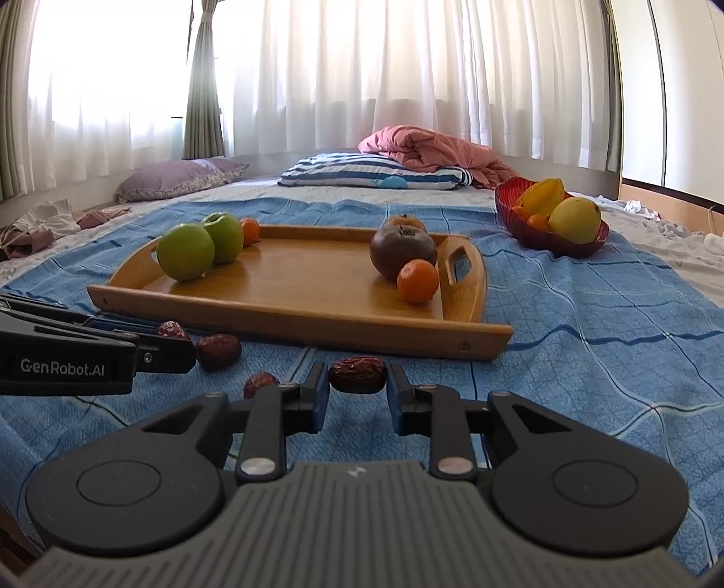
Set the gripper width for the small orange at x=418, y=280: how wide is it in m?
0.033
Identify whichever of the blue checked cloth at x=616, y=346 and the wooden tray lies farther from the camera.
wooden tray
Using depth, how far is the wooden tray at x=307, y=284 from the small orange at x=418, y=280 in m?
0.107
